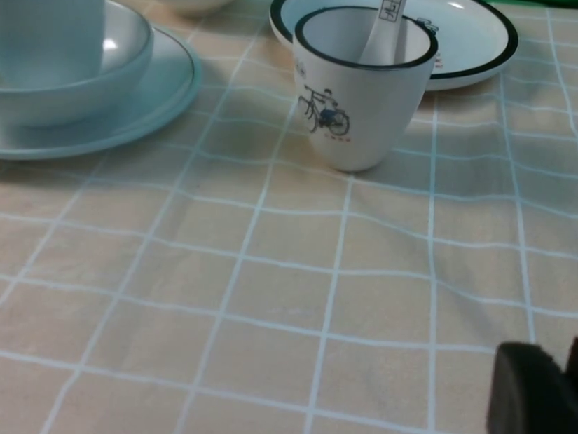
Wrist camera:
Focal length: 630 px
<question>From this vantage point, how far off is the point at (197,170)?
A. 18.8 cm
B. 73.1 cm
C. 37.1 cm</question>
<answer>C. 37.1 cm</answer>
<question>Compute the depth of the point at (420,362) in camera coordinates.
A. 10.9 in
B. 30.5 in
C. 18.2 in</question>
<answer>A. 10.9 in</answer>
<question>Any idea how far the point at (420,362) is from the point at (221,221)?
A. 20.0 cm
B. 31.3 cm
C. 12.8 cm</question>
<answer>C. 12.8 cm</answer>
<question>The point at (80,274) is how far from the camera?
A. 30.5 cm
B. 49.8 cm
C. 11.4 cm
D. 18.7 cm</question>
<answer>A. 30.5 cm</answer>
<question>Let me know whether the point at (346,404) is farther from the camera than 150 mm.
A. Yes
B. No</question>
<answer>A. Yes</answer>
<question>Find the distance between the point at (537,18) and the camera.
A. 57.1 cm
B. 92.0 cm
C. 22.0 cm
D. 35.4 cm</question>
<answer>A. 57.1 cm</answer>
